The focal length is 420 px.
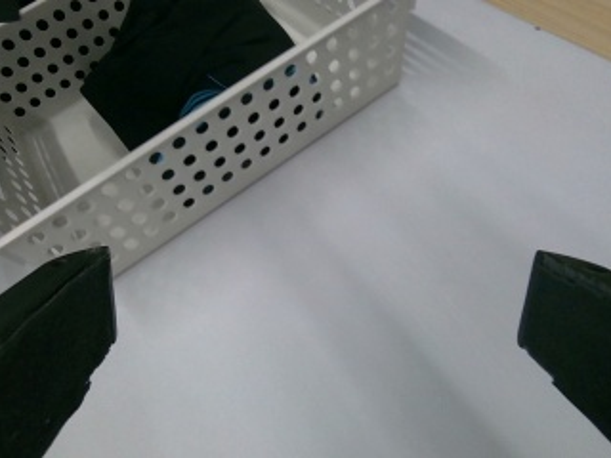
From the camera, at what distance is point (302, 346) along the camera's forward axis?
22.8 centimetres

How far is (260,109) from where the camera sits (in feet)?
0.788

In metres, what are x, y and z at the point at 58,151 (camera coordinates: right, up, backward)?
(-0.209, 0.065, -0.333)

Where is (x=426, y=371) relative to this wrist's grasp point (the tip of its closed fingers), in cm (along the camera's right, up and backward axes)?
(6.0, -6.3, -10.0)

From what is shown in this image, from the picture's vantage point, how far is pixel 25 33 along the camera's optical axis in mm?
305

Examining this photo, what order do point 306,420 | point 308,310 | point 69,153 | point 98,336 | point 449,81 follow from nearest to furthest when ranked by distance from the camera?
point 98,336, point 306,420, point 308,310, point 449,81, point 69,153

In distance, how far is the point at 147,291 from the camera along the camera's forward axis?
0.260 meters

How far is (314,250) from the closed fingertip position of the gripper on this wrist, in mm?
143

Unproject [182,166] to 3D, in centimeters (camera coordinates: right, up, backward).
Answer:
(-7.0, 3.5, -23.1)

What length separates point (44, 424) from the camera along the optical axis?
0.207ft

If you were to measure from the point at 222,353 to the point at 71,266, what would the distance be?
0.552ft

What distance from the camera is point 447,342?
0.217m

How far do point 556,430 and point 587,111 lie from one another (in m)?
0.192

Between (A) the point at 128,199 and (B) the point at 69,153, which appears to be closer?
(A) the point at 128,199

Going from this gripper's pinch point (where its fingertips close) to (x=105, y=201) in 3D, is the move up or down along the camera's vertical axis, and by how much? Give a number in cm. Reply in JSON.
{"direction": "up", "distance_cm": 2.3}

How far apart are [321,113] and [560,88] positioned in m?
0.157

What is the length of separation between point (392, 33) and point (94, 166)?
0.240m

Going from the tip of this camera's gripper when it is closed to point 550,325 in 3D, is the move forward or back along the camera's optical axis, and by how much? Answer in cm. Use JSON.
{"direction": "back", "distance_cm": 2.7}

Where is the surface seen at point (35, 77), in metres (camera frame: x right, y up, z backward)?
(-0.227, 0.128, -0.329)

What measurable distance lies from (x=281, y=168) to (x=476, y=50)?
0.169m

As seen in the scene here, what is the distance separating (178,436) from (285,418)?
0.192 ft

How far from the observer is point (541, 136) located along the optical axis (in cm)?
26.8

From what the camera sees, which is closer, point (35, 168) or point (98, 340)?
point (98, 340)

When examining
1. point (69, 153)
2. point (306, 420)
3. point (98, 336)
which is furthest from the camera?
point (69, 153)

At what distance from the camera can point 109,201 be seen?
215mm

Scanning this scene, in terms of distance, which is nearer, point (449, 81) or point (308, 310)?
point (308, 310)

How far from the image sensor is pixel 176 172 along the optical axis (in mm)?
232
